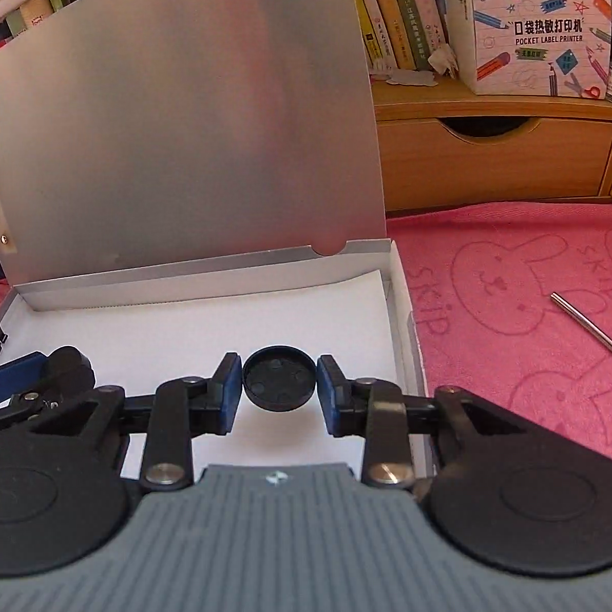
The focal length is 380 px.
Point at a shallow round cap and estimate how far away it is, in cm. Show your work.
Pixel: (279, 379)
Edge pixels: (279, 346), (279, 412)
Span in the image = 412 - 346 = 66 px
Real span ~ 2.4 cm
Depth = focal length * real span / span in the image = 380 * 2.4 / 66 = 13.8 cm
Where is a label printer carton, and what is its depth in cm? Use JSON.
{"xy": [534, 27], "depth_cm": 16.4}
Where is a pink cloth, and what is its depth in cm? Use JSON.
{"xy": [513, 304], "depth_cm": 20.0}
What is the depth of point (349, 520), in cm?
4.6
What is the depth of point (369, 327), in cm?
20.5
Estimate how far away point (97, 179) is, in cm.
23.7
